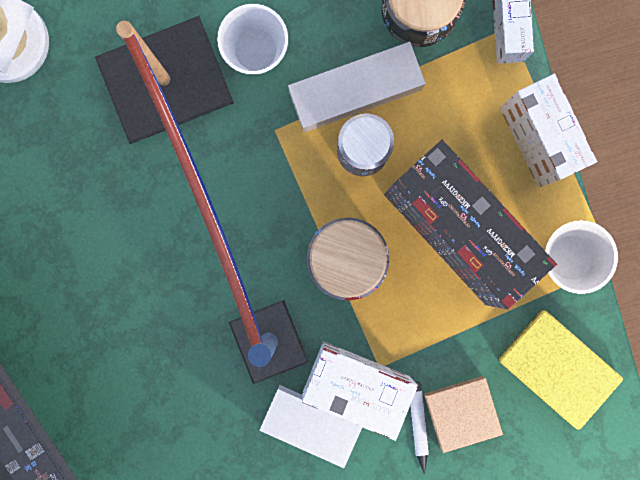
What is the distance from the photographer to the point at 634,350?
8.145ft

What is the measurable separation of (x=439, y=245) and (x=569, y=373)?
20.6 cm

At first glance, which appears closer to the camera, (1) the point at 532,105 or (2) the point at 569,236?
(1) the point at 532,105

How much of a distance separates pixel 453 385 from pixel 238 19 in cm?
42.6

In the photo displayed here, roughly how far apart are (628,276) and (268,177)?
2.584 ft

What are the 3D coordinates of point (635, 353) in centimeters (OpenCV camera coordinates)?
(42.8, 15.4, 248.2)

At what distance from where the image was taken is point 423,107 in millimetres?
1864

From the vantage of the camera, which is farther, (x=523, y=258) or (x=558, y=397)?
(x=558, y=397)

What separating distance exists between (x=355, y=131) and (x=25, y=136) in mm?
360

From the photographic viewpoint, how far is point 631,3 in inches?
98.07

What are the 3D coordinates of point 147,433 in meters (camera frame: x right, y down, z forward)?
(-0.175, 0.197, 1.859)

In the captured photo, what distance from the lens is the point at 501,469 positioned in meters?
1.859

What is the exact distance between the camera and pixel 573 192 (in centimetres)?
186.3

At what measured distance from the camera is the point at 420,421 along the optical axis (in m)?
1.847

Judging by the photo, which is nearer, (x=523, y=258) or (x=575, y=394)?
(x=523, y=258)

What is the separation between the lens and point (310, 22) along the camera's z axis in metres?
1.867

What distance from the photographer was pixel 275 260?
1.862 metres
